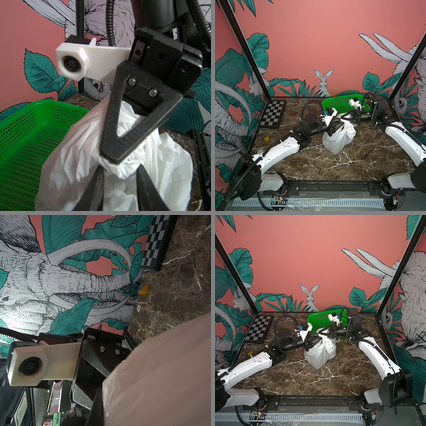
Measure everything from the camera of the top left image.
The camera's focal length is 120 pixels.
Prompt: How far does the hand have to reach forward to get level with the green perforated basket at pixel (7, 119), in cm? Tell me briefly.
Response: 25 cm along the approach axis.

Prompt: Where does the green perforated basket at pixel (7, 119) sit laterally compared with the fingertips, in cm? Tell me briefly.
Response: About 35 cm left, I think.

